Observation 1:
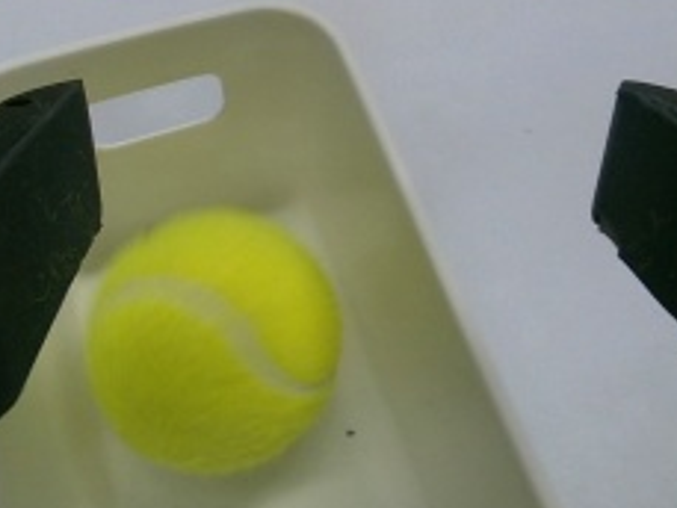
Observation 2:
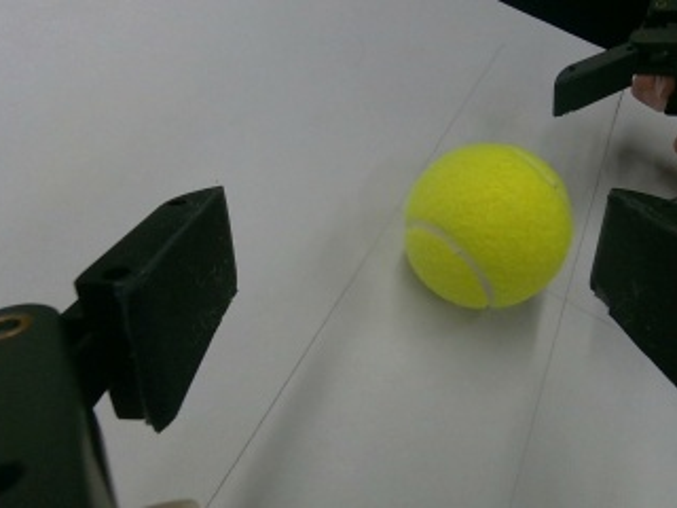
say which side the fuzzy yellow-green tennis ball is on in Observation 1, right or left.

Left.

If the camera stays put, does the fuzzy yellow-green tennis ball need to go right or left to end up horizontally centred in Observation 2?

Left.

